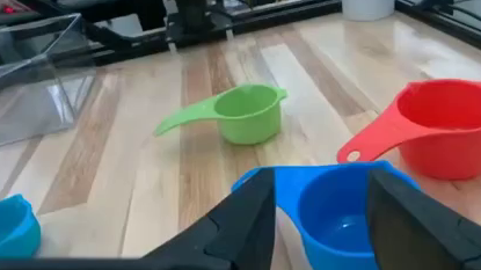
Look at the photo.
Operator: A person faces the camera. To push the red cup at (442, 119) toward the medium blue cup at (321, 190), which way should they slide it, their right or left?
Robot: right
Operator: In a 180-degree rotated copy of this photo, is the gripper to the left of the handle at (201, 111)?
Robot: yes
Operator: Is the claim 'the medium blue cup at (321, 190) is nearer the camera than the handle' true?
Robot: yes
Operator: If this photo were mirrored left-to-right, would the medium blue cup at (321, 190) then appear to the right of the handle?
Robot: no
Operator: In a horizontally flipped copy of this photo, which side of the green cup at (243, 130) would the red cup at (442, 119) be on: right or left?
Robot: left
